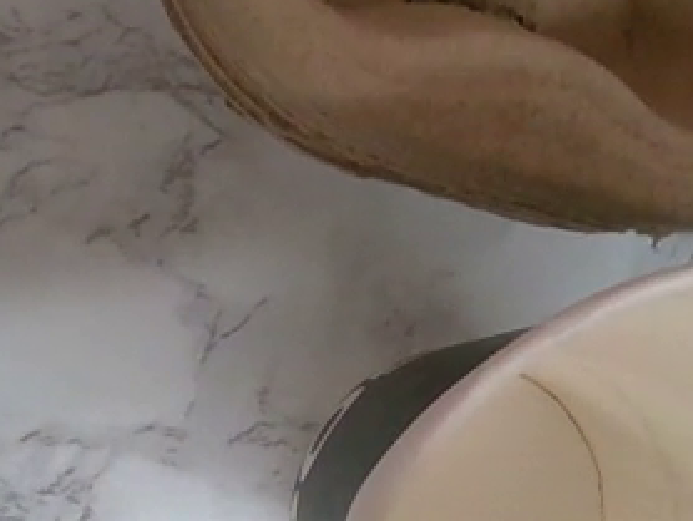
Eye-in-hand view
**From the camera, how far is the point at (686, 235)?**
20.9 centimetres

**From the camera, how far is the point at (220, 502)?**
19.3 centimetres

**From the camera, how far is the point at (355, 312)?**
19.7 centimetres

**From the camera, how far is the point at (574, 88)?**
12.2 centimetres

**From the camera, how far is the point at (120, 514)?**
18.9 centimetres

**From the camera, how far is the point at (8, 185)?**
18.2 centimetres

